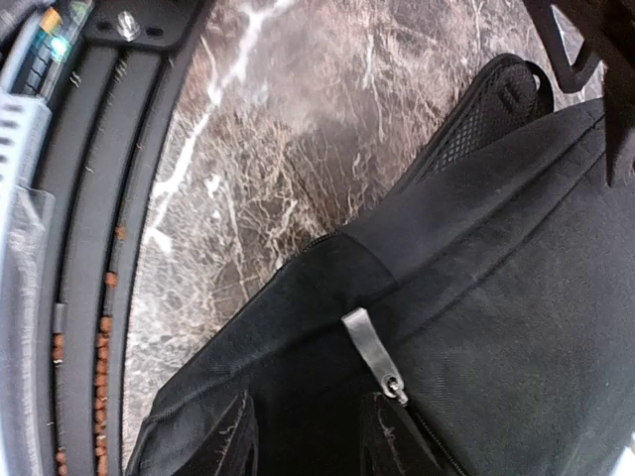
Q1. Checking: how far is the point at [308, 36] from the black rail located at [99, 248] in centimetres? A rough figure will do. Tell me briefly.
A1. About 18 centimeters, straight-line.

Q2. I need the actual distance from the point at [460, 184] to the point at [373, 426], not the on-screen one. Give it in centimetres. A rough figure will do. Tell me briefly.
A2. About 11 centimeters apart.

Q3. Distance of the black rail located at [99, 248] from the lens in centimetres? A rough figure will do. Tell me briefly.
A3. Depth: 16 centimeters.

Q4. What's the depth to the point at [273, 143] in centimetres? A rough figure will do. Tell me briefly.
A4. 19 centimeters, roughly.

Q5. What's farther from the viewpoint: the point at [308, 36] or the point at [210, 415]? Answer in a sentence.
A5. The point at [308, 36] is further away.

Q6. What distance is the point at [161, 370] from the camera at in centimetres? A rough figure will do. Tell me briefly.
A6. Depth: 17 centimeters.

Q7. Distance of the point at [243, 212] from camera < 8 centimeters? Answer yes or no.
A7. no

